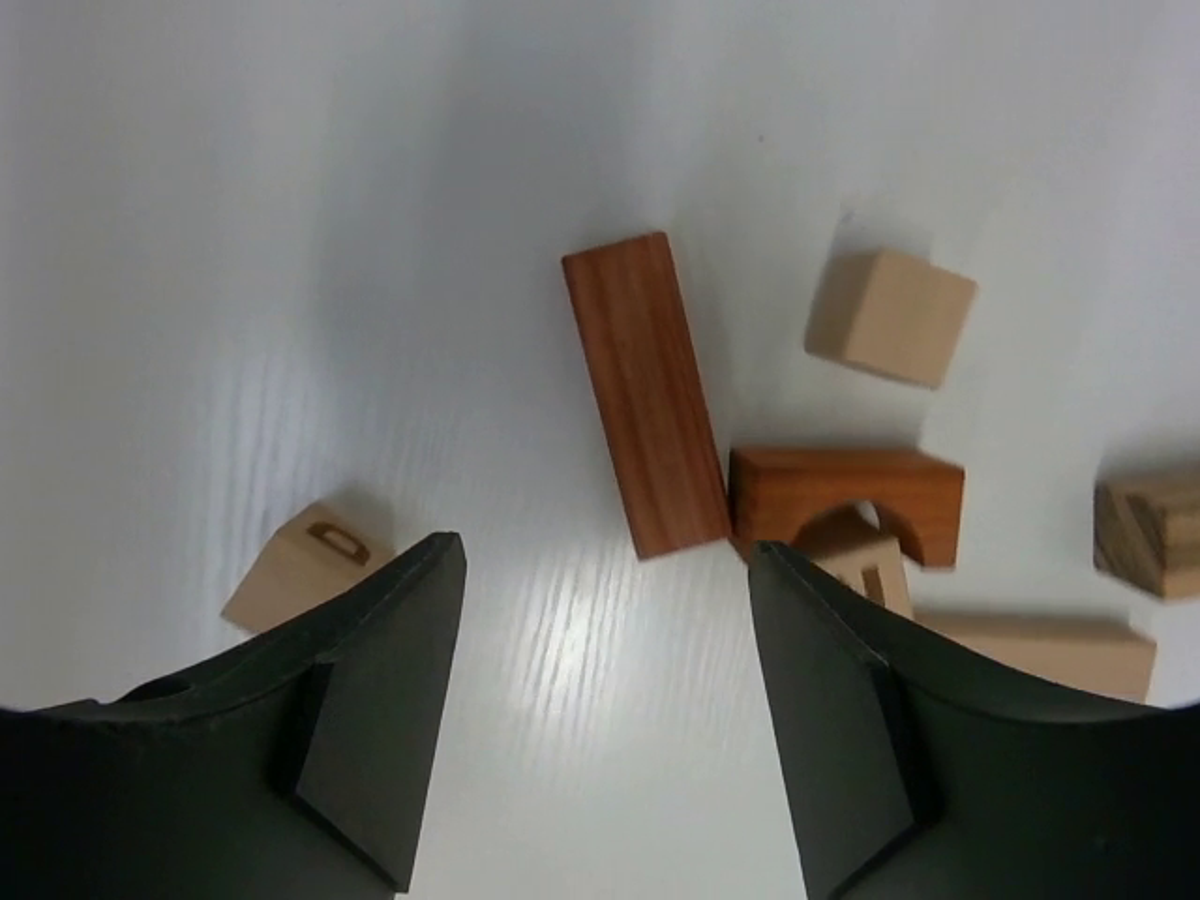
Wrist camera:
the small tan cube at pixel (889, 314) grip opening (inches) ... 1.6
